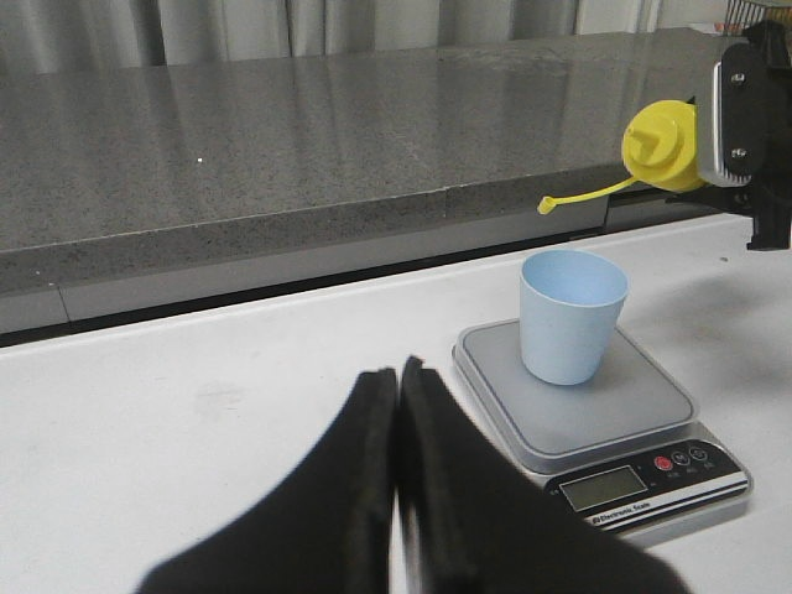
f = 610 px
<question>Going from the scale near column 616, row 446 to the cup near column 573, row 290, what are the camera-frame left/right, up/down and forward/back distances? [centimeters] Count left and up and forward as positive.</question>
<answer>(1.5, 10.5, 4.9)</answer>
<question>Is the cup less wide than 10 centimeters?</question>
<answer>Yep.</answer>
